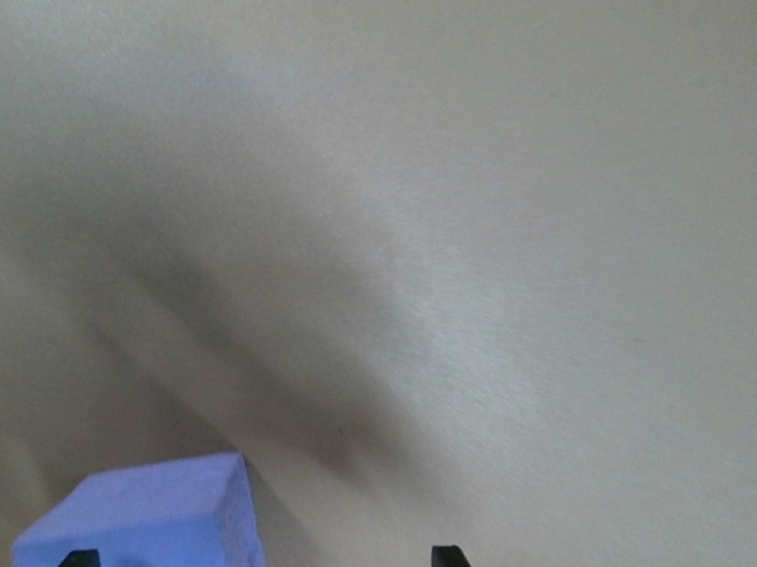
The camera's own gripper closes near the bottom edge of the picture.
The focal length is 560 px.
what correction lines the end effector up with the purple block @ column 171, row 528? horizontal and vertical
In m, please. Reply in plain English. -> Slide 0.027 m to the left and 0.009 m up.
